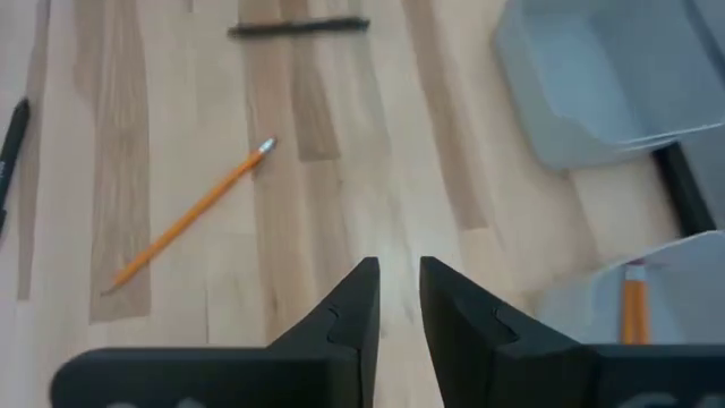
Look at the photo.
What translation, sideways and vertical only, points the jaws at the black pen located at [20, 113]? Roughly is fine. Shift it 312 millimeters to the left and 19 millimeters up.
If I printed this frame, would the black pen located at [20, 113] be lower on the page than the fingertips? No.
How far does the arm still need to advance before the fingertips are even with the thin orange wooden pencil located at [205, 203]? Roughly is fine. Around 201 millimeters forward.
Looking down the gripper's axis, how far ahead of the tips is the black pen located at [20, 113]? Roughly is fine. 230 millimeters forward.
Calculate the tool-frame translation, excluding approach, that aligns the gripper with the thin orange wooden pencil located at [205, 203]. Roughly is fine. Aligning the claw with the thin orange wooden pencil located at [205, 203] in gripper coordinates takes 148 millimeters to the left and 53 millimeters down.
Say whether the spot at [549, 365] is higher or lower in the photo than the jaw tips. The spot at [549, 365] is lower in the photo.
